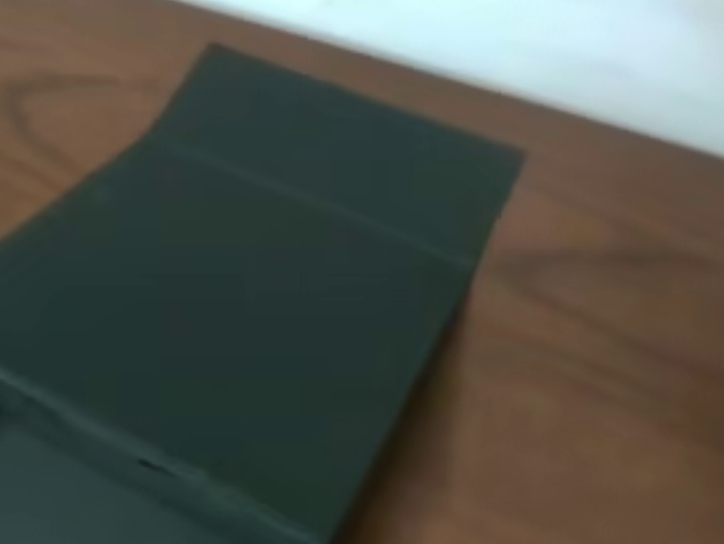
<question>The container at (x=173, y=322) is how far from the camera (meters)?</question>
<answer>about 0.379 meters</answer>
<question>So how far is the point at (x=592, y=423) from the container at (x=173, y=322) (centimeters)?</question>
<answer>about 19.8 centimeters</answer>
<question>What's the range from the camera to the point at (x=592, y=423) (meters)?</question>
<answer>about 0.410 meters</answer>
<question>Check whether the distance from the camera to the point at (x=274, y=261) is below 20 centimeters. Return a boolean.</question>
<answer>false</answer>
